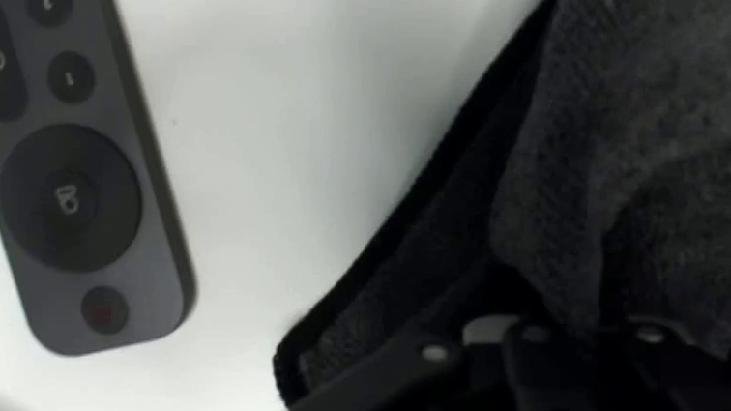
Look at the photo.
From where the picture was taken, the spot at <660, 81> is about 15 centimeters away.
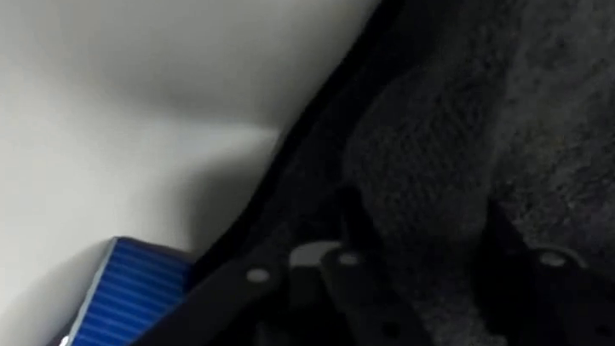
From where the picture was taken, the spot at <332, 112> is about 18 centimeters away.
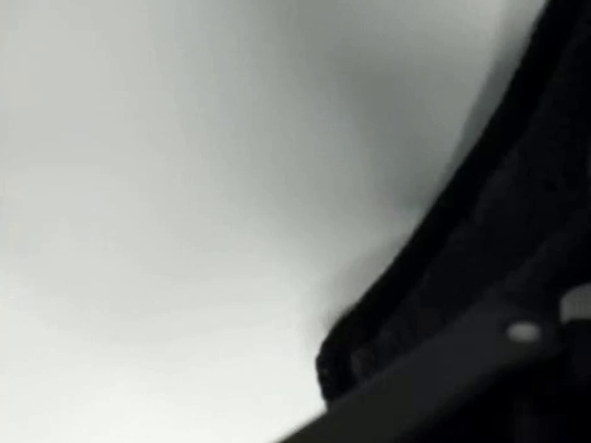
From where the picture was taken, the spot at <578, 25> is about 16 centimeters away.
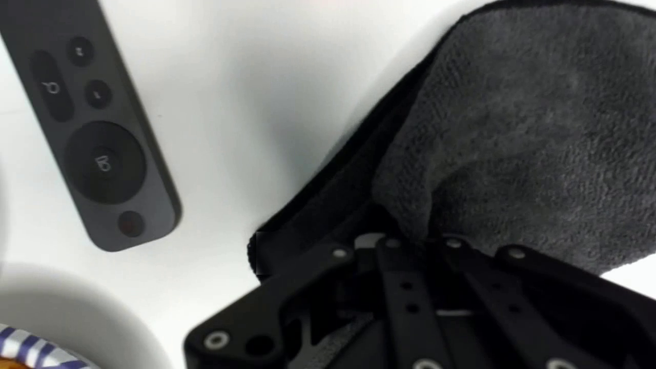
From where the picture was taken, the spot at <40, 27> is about 17 centimeters away.
